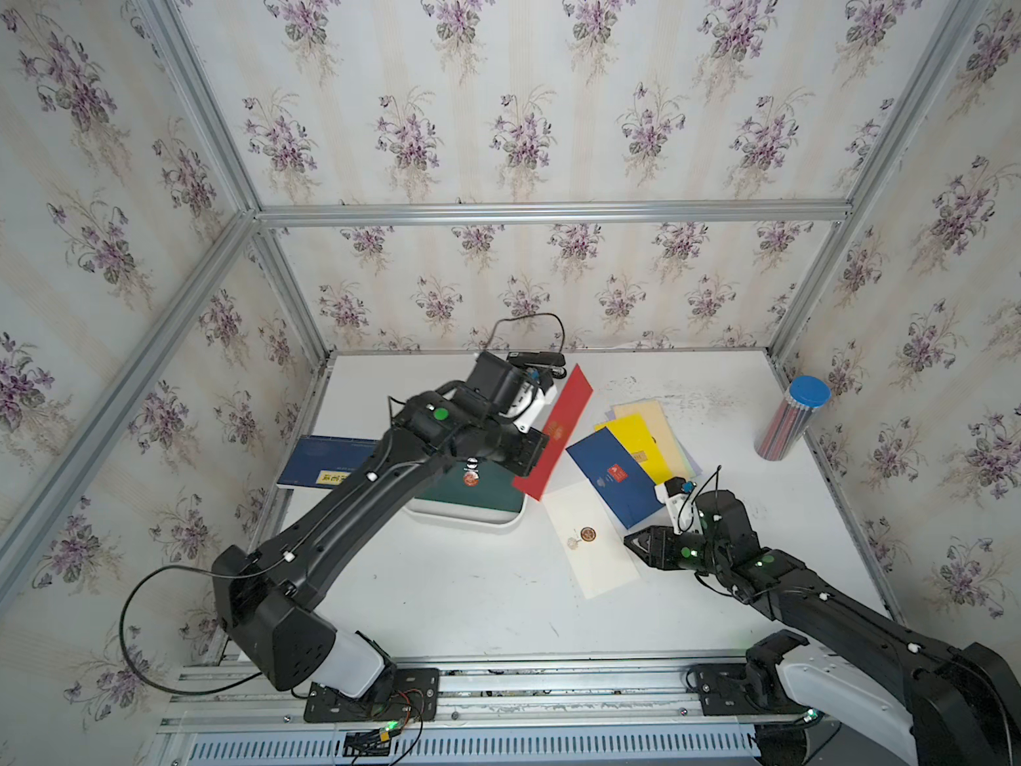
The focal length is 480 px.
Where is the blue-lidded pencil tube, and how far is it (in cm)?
(781, 429), 95.3 cm
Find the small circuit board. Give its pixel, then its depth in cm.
(366, 740), 71.7 cm
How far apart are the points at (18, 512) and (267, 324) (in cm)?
59.3
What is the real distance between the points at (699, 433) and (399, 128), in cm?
86.6
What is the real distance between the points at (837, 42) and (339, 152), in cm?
87.5
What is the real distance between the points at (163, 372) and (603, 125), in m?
0.831
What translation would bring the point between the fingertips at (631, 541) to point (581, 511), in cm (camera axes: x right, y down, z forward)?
-7.8, -2.8, 10.1
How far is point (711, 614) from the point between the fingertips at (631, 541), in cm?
18.1
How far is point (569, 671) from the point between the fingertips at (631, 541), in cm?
23.5
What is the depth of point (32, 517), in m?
0.524
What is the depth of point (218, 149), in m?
0.844
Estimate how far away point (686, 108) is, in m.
0.854
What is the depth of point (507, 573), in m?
0.874
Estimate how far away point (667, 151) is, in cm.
90.8
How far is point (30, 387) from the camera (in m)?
0.554
